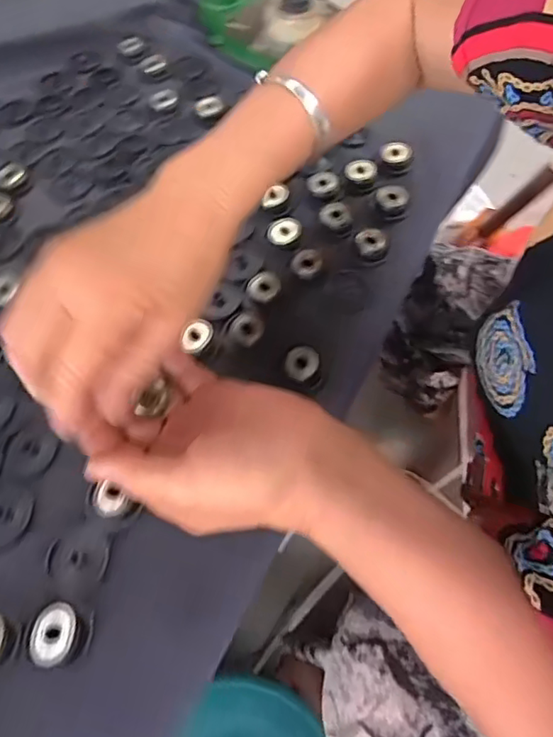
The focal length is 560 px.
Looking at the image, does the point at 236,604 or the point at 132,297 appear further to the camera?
the point at 236,604

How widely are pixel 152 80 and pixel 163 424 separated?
370mm

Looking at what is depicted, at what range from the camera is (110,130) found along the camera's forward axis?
0.48 meters

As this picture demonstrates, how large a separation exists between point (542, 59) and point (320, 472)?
0.741 ft

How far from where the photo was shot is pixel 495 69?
0.885ft

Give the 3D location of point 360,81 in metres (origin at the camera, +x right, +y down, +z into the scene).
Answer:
(0.054, -0.183, 0.325)

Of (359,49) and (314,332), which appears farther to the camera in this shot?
(314,332)

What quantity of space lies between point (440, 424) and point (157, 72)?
622mm

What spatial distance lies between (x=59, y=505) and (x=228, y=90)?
38.6 centimetres

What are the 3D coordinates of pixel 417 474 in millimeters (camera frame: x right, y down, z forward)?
(198, 136, 844)

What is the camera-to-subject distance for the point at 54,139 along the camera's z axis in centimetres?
48.0

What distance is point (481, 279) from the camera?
20.03 inches

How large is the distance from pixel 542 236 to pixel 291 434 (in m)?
0.17

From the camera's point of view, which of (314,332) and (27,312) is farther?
(314,332)

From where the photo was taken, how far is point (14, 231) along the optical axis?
1.437ft

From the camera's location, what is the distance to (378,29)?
0.30m

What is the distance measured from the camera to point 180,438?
31.8cm

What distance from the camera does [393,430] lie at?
859mm

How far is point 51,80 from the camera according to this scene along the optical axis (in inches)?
20.15

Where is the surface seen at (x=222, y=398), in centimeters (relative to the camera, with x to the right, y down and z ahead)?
(-2.9, 1.3, 32.1)

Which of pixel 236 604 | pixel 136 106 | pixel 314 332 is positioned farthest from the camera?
pixel 136 106

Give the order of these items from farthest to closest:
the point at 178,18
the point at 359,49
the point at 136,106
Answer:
1. the point at 178,18
2. the point at 136,106
3. the point at 359,49

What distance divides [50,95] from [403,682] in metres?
0.54
